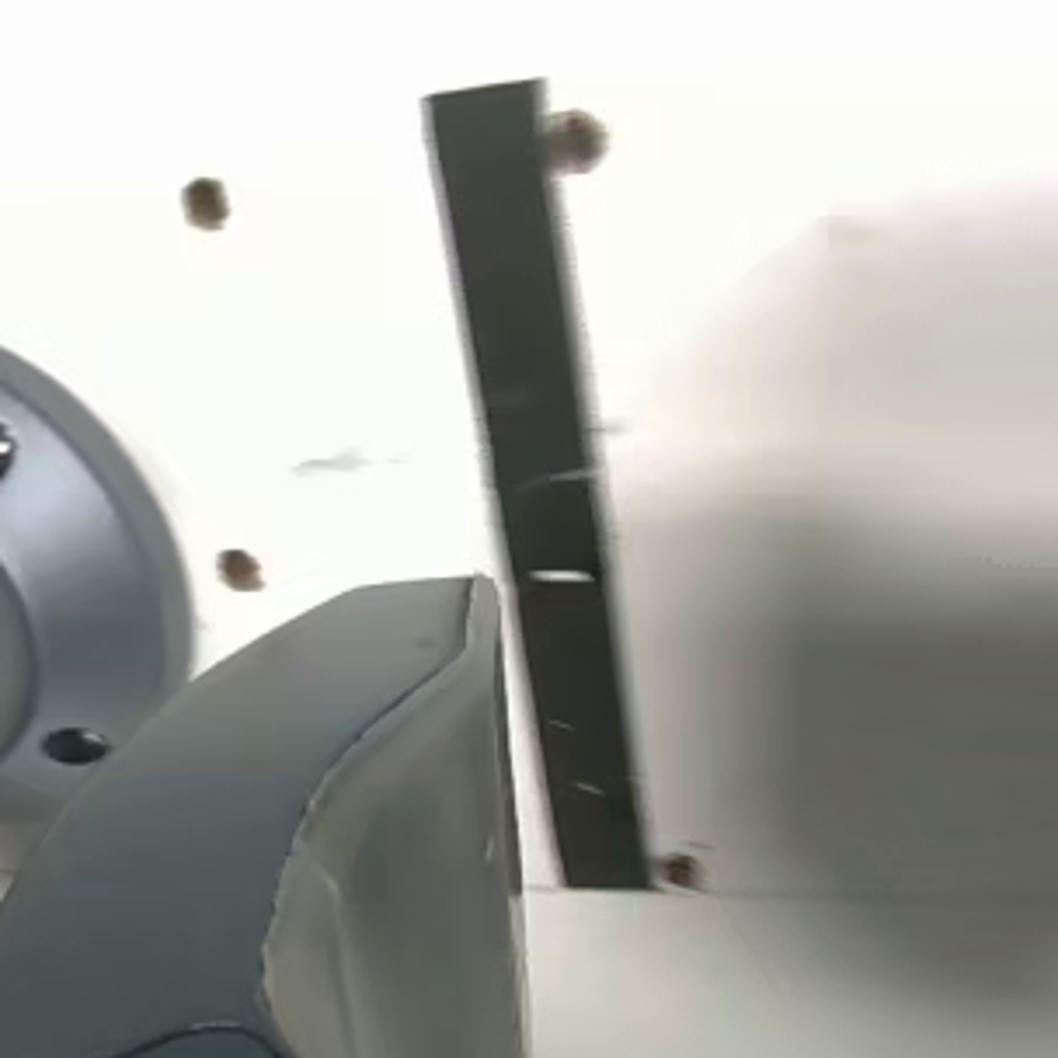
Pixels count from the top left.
Does a 0.8 centimeters opening suffice to grasp the narrow black strip at column 544, row 509 across its width?
no
What depth does the camera see the narrow black strip at column 544, row 509 at in cm? Leave out the unit.
23.8
How long do you think the narrow black strip at column 544, row 509 is in cm? Leave out the unit.
14.8
